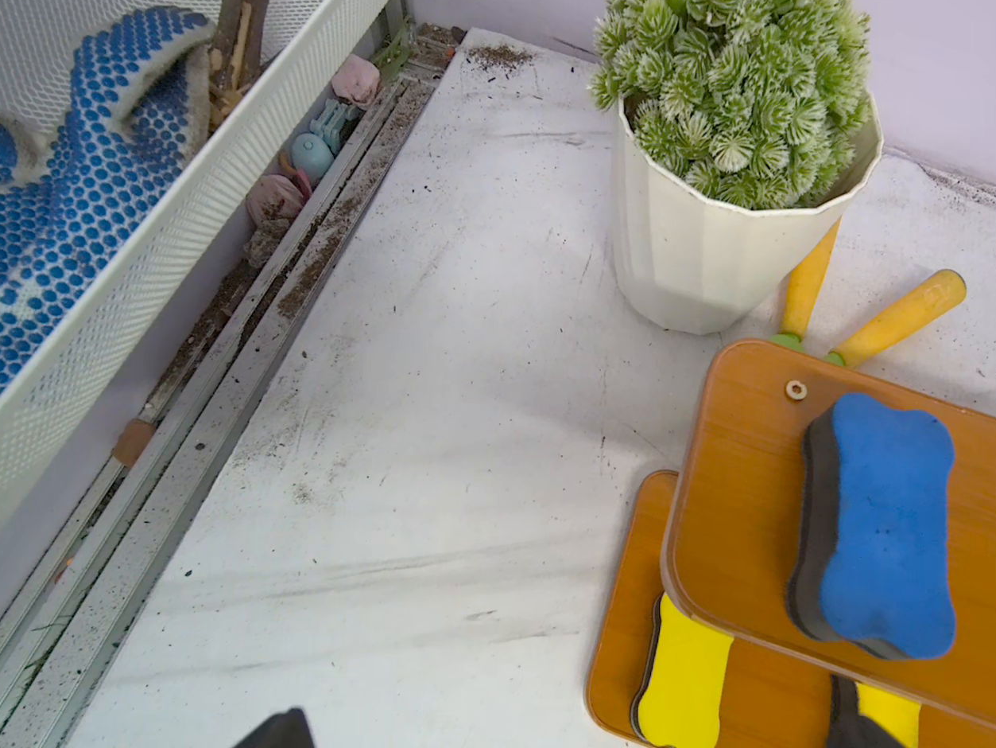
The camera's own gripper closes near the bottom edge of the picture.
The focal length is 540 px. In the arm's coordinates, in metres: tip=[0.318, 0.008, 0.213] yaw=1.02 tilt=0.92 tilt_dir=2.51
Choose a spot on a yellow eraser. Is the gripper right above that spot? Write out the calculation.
Yellow eraser: at (676, 712)
Where the gripper would land: (537, 726)
Gap right in the image ≈ 0.064 m
Gap up in the image ≈ 0.005 m
Image right, in the arm's axes = (cos(yaw), sin(yaw)) = (cos(1.02), sin(1.02)) = (0.523, 0.852)
Image up, in the arm's axes = (-sin(yaw), cos(yaw)) = (-0.852, 0.523)
Move = gap right · image right + gap up · image up = 0.064 · (0.523, 0.852) + 0.005 · (-0.852, 0.523) = (0.029, 0.057) m
Target = tip + move = (0.318, 0.008) + (0.029, 0.057) = (0.347, 0.065) m
Length of the move = √(0.029² + 0.057²) = 0.064 m
Lined up (within 0.02 m)? 0.064 ≥ 0.02, so no
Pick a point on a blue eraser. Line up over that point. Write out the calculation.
Blue eraser: at (871, 566)
Where the gripper would land: (537, 726)
Gap right in the image ≈ 0.084 m
Gap up in the image ≈ 0.039 m
Image right, in the arm's axes = (cos(yaw), sin(yaw)) = (cos(1.02), sin(1.02)) = (0.523, 0.852)
Image up, in the arm's axes = (-sin(yaw), cos(yaw)) = (-0.852, 0.523)
Move = gap right · image right + gap up · image up = 0.084 · (0.523, 0.852) + 0.039 · (-0.852, 0.523) = (0.011, 0.092) m
Target = tip + move = (0.318, 0.008) + (0.011, 0.092) = (0.329, 0.100) m
Length of the move = √(0.011² + 0.092²) = 0.093 m
Already lined up (within 0.02 m)? 0.093 ≥ 0.02, so no
